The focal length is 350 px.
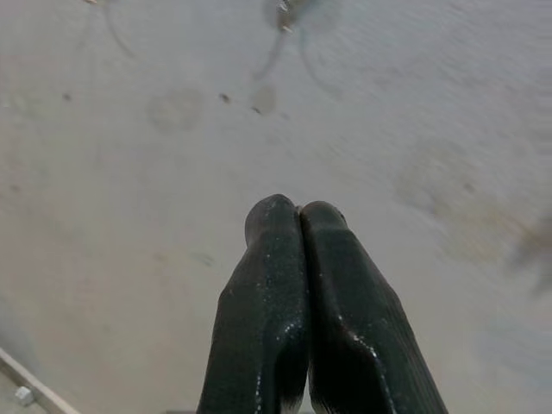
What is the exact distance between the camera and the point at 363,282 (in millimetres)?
64

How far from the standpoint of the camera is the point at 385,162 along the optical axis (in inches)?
10.47

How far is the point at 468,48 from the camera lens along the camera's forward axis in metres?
0.217

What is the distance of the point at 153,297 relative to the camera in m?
0.484

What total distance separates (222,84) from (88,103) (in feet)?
0.660

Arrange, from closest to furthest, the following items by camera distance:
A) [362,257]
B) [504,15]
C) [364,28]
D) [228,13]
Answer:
1. [362,257]
2. [504,15]
3. [364,28]
4. [228,13]

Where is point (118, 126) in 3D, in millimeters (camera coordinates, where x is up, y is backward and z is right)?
(87, -404, -177)

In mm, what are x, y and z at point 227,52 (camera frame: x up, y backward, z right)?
(129, -303, -39)

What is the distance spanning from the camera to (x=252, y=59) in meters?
0.294

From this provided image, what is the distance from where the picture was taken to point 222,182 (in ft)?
1.160

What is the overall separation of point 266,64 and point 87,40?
228 mm

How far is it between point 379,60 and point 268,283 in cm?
22.8

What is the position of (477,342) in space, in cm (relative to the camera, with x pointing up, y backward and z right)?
(-11.1, -27.5, 16.1)

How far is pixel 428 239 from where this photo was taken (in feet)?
0.879

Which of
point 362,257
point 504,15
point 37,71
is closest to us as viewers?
point 362,257

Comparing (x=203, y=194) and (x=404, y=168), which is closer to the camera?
(x=404, y=168)

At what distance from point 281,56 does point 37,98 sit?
369 millimetres

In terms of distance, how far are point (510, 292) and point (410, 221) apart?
8.4 cm

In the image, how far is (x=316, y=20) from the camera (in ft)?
0.844

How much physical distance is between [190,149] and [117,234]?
0.196m

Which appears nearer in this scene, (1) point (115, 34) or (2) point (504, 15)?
(2) point (504, 15)

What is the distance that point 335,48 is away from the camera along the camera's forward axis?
0.258m

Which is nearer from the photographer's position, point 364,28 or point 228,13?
point 364,28
